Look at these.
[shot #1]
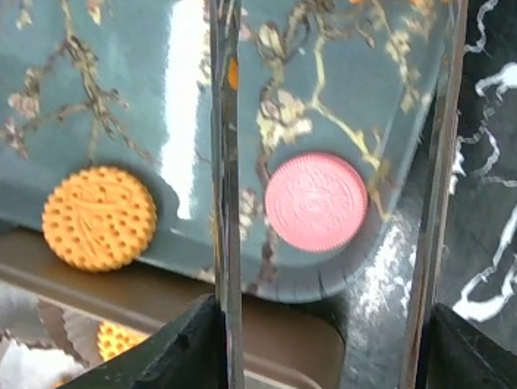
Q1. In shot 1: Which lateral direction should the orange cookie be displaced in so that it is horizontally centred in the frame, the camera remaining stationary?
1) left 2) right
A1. 2) right

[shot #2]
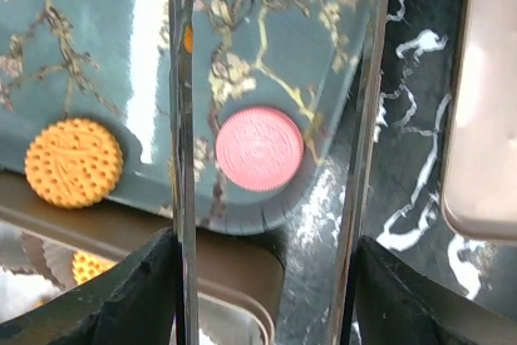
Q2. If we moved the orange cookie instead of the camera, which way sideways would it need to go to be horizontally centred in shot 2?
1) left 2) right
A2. 2) right

